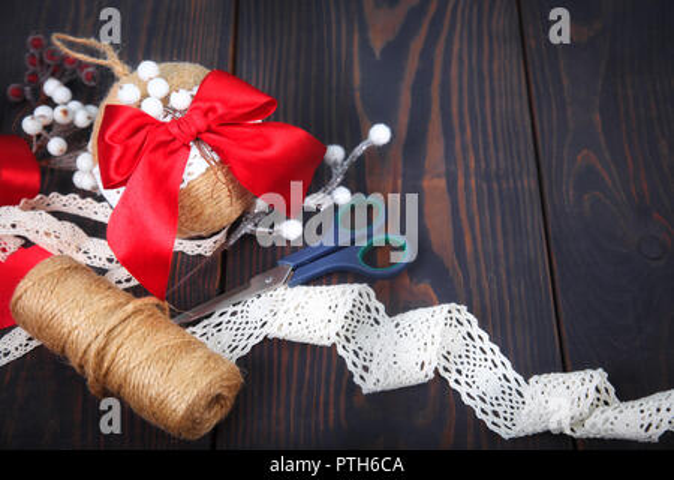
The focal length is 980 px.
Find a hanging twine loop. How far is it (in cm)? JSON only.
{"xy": [92, 45], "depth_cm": 52.3}
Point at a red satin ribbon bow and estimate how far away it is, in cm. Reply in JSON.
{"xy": [167, 161], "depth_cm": 47.9}
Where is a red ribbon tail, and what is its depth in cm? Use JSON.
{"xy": [149, 222], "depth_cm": 48.2}
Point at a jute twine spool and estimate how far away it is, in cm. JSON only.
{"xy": [125, 348], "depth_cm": 45.6}
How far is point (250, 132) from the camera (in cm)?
48.7
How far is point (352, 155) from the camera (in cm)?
54.4
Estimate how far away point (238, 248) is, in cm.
53.4
